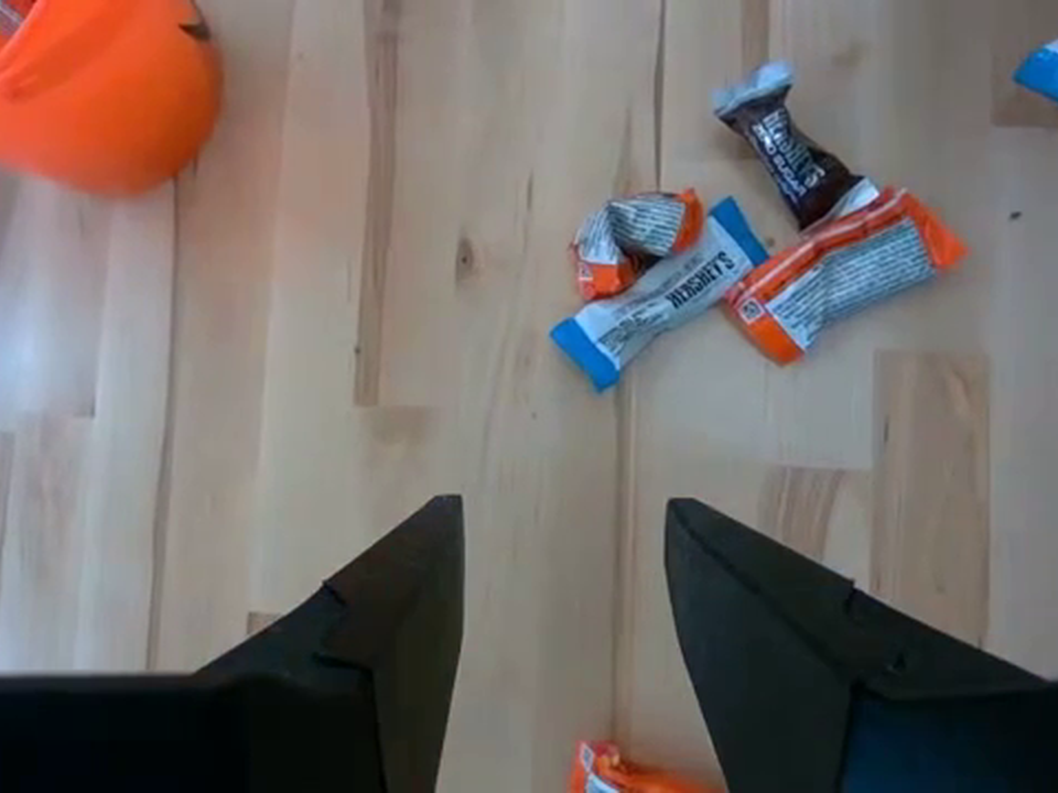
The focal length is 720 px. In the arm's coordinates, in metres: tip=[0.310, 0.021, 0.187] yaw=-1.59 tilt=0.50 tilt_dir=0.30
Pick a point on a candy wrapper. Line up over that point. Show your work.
Candy wrapper: at (884, 250)
Spot straight below the gripper: (607, 506)
Offset right in the picture ~ 0.109 m
Offset up in the picture ~ 0.098 m
Picture right, in the arm's axes = (cos(yaw), sin(yaw)) = (cos(-1.59), sin(-1.59)) = (-0.019, -1.000)
Picture up, in the arm's axes = (-sin(yaw), cos(yaw)) = (1.000, -0.019)
Move = offset right * picture right + offset up * picture up = 0.109 * (-0.019, -1.000) + 0.098 * (1.000, -0.019) = (0.096, -0.111) m
New position = tip + move = (0.310, 0.021) + (0.096, -0.111) = (0.406, -0.090) m
Distance to move = sqrt(0.096**2 + (-0.111)**2) = 0.147 m
Already lined up (within 0.02 m)? 0.147 >= 0.02, so no
